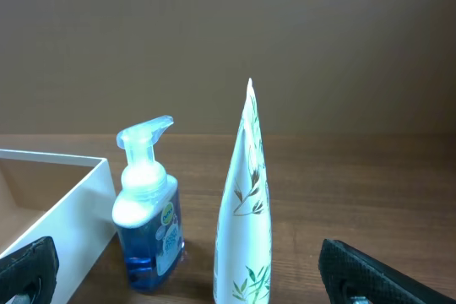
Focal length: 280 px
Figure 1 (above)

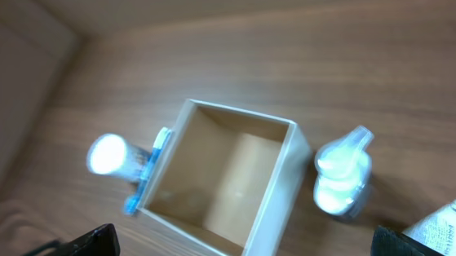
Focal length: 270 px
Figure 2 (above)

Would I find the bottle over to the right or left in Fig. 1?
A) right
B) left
B
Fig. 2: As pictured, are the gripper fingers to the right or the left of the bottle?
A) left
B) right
A
